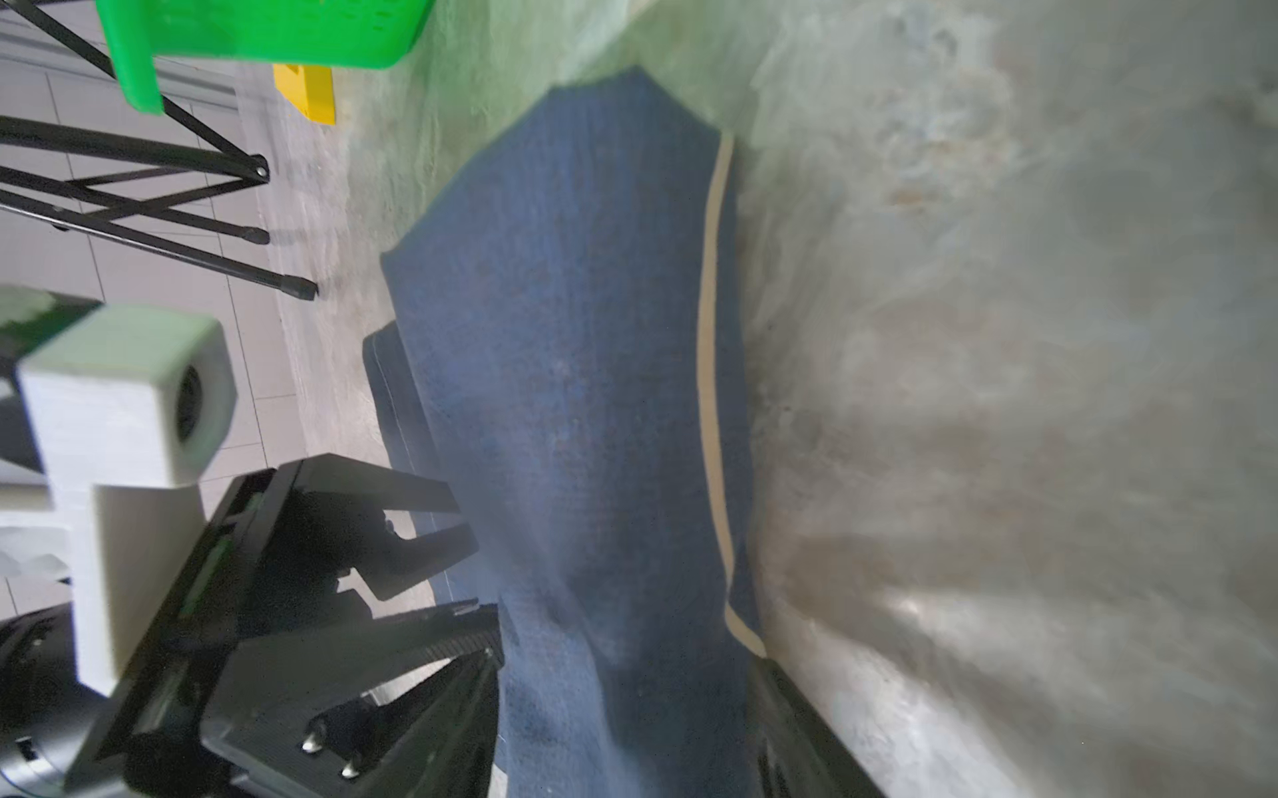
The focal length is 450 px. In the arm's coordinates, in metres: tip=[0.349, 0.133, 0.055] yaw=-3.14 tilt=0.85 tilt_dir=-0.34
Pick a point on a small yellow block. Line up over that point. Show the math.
Small yellow block: pixel (303, 84)
Spot straight below the gripper: (712, 609)
Offset right in the image: about -0.321 m
Offset up in the image: about 0.205 m
Image right, in the arm's axes = (cos(yaw), sin(yaw)) = (cos(-3.14), sin(-3.14)) = (-1.000, -0.002)
Image up, in the arm's axes = (-sin(yaw), cos(yaw)) = (0.002, -1.000)
Move = offset right * image right + offset up * image up = -0.321 * (-1.000, -0.002) + 0.205 * (0.002, -1.000) = (0.321, -0.204) m
New position = tip + move = (0.349, 0.133) + (0.321, -0.204) = (0.670, -0.071) m
Distance to move = sqrt(0.321^2 + (-0.204)^2) = 0.380 m
Already lined up (within 0.02 m)? 0.380 >= 0.02, so no
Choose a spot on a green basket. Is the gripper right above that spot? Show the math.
Green basket: pixel (366, 34)
Spot straight below the gripper: (712, 609)
Offset right in the image: about -0.164 m
Offset up in the image: about 0.172 m
Image right, in the arm's axes = (cos(yaw), sin(yaw)) = (cos(-3.14), sin(-3.14)) = (-1.000, -0.002)
Image up, in the arm's axes = (-sin(yaw), cos(yaw)) = (0.002, -1.000)
Move = offset right * image right + offset up * image up = -0.164 * (-1.000, -0.002) + 0.172 * (0.002, -1.000) = (0.164, -0.172) m
New position = tip + move = (0.349, 0.133) + (0.164, -0.172) = (0.513, -0.039) m
Distance to move = sqrt(0.164^2 + (-0.172)^2) = 0.238 m
Lined up (within 0.02 m)? 0.238 >= 0.02, so no
